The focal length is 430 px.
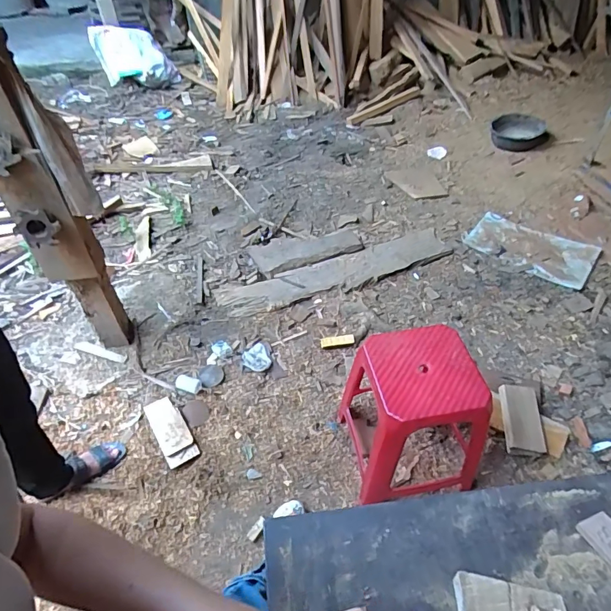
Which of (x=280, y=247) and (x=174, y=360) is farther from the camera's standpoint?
(x=280, y=247)

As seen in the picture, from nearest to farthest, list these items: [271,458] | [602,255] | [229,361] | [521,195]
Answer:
[271,458]
[229,361]
[602,255]
[521,195]

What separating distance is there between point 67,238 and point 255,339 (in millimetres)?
771

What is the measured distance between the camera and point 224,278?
1994mm

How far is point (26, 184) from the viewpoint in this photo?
1.111m

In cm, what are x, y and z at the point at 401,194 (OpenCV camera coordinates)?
(54.7, -63.2, 245.4)

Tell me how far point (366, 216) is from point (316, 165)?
0.647m

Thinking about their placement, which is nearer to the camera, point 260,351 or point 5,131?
point 5,131

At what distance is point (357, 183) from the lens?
2.587m

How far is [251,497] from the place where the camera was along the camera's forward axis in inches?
52.30

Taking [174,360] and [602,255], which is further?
[602,255]

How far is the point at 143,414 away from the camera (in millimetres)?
1504

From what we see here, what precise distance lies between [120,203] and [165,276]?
72.3cm

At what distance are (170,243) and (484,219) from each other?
164.0 cm

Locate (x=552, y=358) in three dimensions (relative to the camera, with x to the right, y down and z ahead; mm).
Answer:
(954, 203, 1661)

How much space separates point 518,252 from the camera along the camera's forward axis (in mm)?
2098

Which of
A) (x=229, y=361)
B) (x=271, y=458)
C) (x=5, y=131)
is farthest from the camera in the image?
(x=229, y=361)

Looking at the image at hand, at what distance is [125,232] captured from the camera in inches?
87.67

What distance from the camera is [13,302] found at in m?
1.940

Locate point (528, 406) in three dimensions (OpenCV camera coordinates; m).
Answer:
(0.734, 0.332, 1.416)

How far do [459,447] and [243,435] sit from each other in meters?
0.719

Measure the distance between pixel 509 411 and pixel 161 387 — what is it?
3.987ft

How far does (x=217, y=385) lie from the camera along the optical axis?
1584 millimetres
